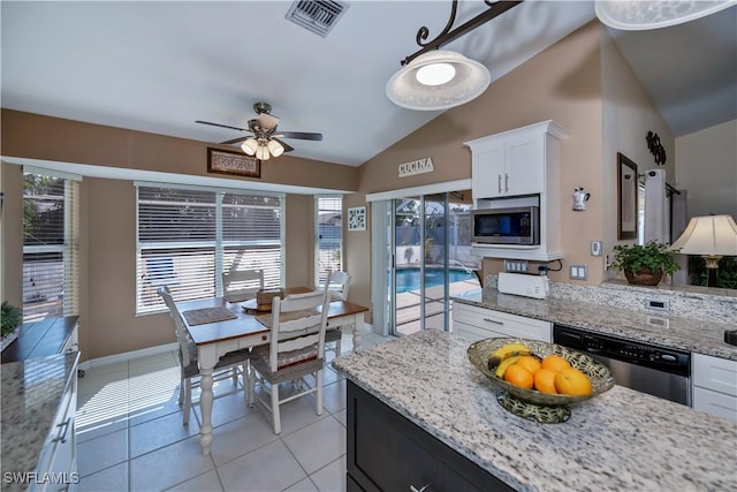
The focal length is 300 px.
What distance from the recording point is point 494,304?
7.76ft

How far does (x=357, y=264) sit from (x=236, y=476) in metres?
3.06

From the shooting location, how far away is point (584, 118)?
239 cm

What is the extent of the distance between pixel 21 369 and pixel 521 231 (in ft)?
9.92

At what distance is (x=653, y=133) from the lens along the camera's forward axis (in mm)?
3441

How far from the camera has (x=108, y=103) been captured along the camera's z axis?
8.31 ft

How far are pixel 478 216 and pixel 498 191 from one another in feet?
0.86

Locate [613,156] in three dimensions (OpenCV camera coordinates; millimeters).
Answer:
(2000, -734, 2480)

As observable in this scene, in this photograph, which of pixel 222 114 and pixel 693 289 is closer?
pixel 693 289

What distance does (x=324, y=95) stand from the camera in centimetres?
283

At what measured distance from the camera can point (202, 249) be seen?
404cm

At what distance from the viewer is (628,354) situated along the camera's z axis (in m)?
1.71

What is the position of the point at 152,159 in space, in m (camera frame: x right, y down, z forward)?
(-2.19, -0.88, 3.08)

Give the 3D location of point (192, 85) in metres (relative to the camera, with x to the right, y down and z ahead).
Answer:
(-1.44, -1.31, 2.48)

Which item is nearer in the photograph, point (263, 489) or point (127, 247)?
point (263, 489)

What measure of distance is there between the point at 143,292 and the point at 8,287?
1155 millimetres

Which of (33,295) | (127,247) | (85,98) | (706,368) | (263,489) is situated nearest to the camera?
(706,368)

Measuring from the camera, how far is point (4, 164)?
8.59 ft

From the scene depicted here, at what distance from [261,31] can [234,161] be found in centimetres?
179

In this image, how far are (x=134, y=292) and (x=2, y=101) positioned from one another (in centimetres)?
210

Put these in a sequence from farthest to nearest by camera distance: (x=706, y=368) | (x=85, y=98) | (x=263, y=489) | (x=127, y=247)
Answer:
(x=127, y=247), (x=85, y=98), (x=263, y=489), (x=706, y=368)

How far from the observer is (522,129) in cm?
244

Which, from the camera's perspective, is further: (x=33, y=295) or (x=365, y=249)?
(x=365, y=249)
